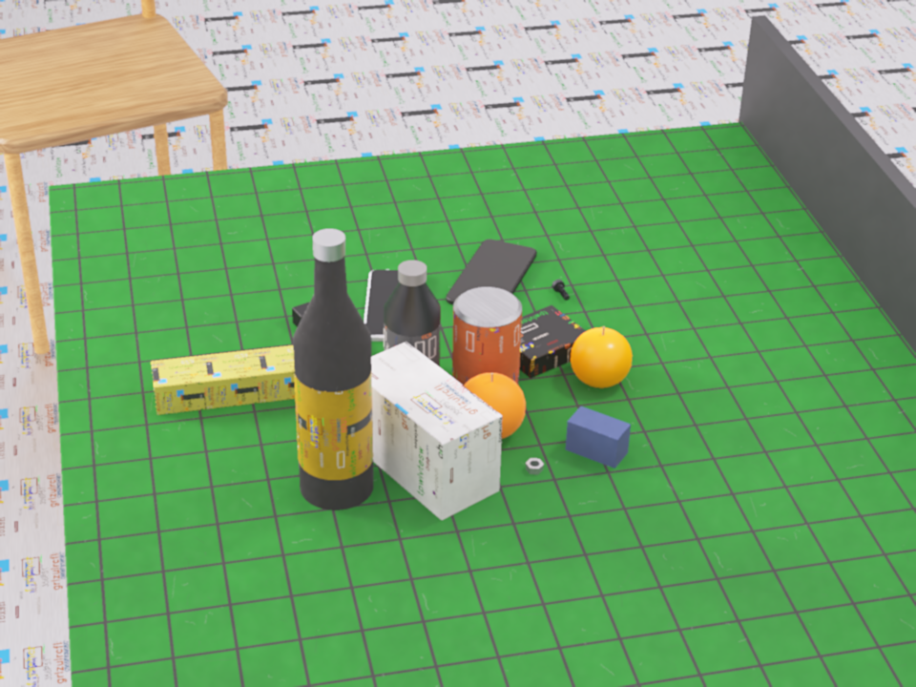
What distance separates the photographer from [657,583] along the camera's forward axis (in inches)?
63.80

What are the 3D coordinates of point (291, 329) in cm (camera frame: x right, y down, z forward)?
(-19.4, -1.6, 195.5)

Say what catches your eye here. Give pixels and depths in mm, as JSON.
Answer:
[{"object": "block", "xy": [597, 437], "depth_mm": 1750}]

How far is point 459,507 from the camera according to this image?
1.696 metres

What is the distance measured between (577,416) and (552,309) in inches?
8.55

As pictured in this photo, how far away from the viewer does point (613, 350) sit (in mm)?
1837

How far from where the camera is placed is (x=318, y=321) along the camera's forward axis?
5.198 ft

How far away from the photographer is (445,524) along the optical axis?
1684mm

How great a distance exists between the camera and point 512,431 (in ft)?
5.828

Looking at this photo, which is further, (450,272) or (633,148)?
(633,148)

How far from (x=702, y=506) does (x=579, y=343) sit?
24.4 cm

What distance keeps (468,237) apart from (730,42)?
242.7 cm

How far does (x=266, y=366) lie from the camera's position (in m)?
1.831

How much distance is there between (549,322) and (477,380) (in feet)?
0.620

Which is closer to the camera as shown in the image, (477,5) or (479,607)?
(479,607)

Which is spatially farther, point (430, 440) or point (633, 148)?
point (633, 148)

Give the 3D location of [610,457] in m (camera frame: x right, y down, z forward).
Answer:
(0.159, 0.119, 1.755)

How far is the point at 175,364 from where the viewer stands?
1832 millimetres
